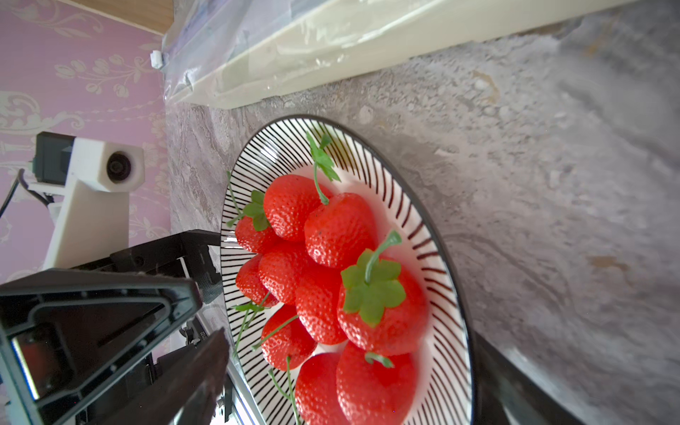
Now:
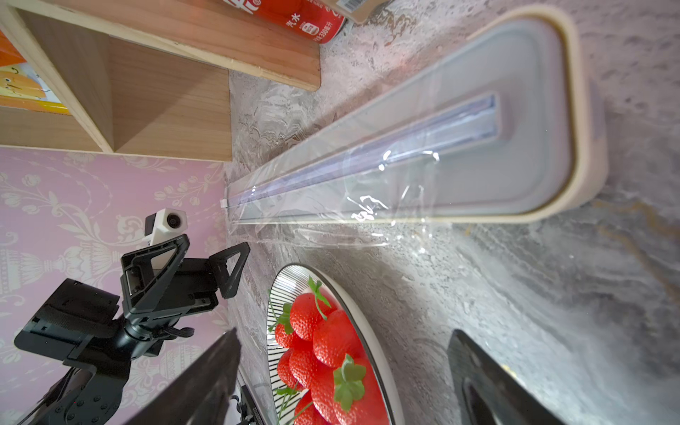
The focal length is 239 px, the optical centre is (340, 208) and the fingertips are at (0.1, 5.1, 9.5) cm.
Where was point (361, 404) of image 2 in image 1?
[395, 313]
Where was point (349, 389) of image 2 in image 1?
[376, 293]
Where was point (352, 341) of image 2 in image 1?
[369, 229]
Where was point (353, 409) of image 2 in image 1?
[382, 318]
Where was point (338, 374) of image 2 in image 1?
[351, 274]
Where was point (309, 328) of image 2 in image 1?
[295, 221]
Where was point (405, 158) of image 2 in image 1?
out of view
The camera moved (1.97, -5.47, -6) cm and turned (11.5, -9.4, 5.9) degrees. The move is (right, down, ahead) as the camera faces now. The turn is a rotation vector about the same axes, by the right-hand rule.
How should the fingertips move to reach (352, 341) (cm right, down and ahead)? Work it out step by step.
In image 1: (369, 229)
Lens distortion: small, but non-square pixels can throw off triangulation
Depth by eye ≈ 17.6 cm
Right of the camera ≈ 0.9 cm
Down from the camera ≈ 9.2 cm
From the fingertips = (right, down, depth) − fingertips = (0.9, 9.2, 17.6) − (0.1, 5.1, 9.5) = (0.8, 4.1, 8.1) cm
Would the fingertips close on that exact spot? no
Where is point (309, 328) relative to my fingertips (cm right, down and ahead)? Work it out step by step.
In image 1: (295, 221)
Lens distortion: small, but non-square pixels can throw off triangulation
Depth by eye ≈ 20.9 cm
Right of the camera ≈ -2.7 cm
Down from the camera ≈ 9.9 cm
From the fingertips = (right, down, depth) − fingertips = (-2.7, 9.9, 20.9) − (0.1, 5.1, 9.5) = (-2.8, 4.8, 11.4) cm
Would the fingertips close on that exact spot? no
